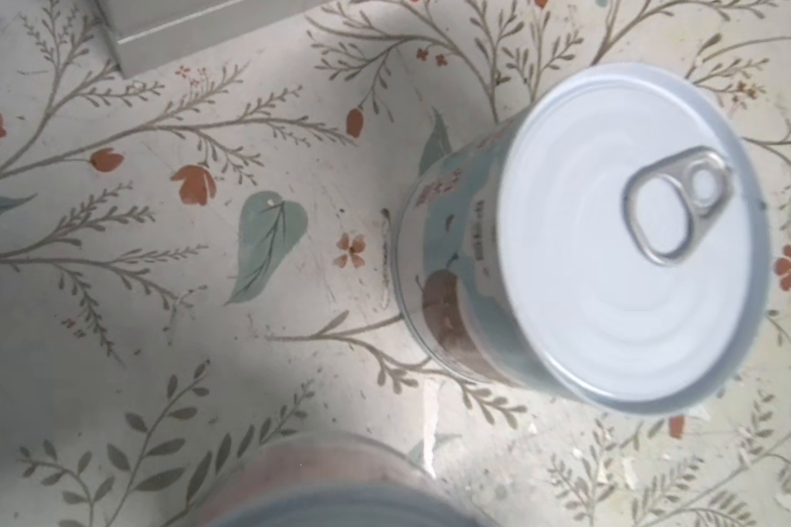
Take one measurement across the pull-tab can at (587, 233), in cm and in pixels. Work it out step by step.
Real size ≈ 7.1 cm
Endpoints: (554, 392), (623, 64)
Size in pixels = √((623 - 554)² + (392 - 64)²) = 335 px
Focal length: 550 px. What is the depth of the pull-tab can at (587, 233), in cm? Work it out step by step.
Depth = focal length × real size / size in pixels = 550 × 7.1 / 335 = 11.7 cm
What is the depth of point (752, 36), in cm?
21.8
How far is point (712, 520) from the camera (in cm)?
19.9
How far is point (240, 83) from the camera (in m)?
0.162
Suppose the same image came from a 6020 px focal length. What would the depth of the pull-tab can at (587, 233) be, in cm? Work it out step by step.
Depth = focal length × real size / size in pixels = 6020 × 7.1 / 335 = 127.6 cm
